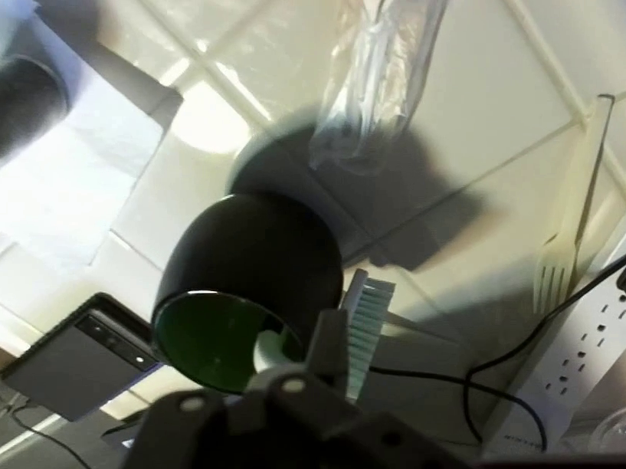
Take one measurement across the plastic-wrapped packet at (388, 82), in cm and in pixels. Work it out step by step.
Real span ≈ 5.2 cm
Opposite edges: (331, 69), (422, 90)
Span in pixels = sqrt((422 - 331)^2 + (90 - 69)^2) = 93 px
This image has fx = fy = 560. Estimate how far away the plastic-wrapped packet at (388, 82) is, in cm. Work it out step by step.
Depth = focal length * real span / span in pixels = 560 * 5.2 / 93 = 31.3 cm
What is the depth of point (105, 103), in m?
0.34
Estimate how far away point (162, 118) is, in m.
0.35
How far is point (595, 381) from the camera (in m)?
0.41
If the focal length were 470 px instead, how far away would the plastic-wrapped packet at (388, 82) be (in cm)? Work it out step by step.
Depth = focal length * real span / span in pixels = 470 * 5.2 / 93 = 26.3 cm
